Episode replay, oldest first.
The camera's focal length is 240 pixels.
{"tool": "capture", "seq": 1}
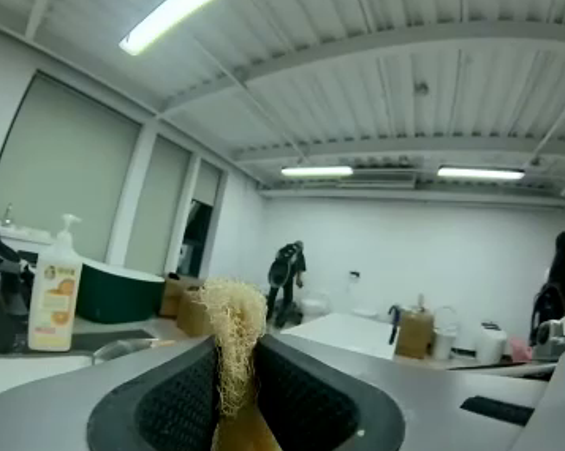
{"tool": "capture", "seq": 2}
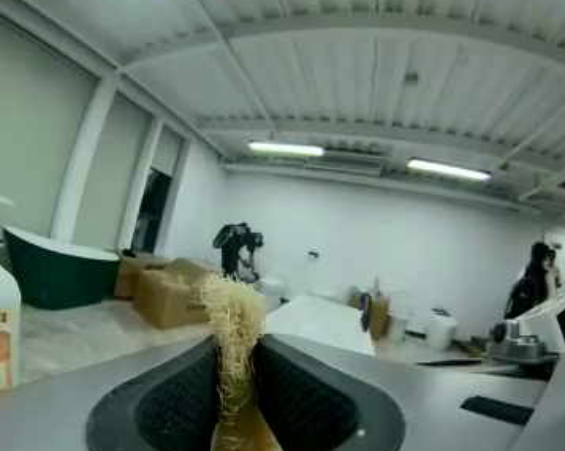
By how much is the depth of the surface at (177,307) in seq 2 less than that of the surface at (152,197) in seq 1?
3.5 feet

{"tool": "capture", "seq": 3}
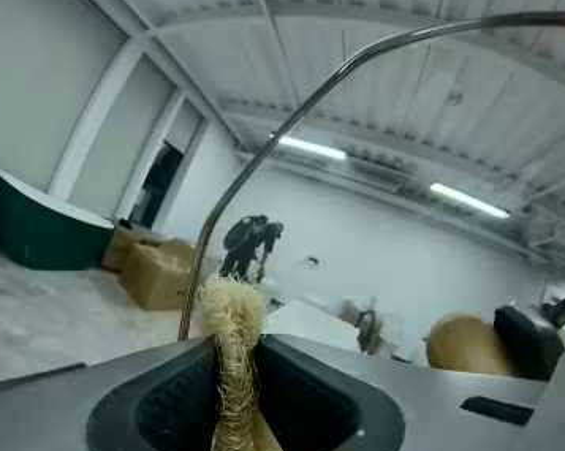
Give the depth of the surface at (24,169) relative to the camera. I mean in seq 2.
5.1 feet

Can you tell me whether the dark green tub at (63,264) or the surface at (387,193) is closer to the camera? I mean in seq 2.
the dark green tub at (63,264)

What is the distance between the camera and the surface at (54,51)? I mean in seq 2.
4.9 feet

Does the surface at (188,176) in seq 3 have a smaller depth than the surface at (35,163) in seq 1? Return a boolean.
false

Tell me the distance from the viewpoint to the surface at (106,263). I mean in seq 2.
6.7 feet

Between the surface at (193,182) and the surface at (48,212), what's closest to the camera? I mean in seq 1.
the surface at (48,212)

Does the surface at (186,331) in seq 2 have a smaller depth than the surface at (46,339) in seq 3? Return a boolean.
false

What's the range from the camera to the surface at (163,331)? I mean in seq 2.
6.6 feet

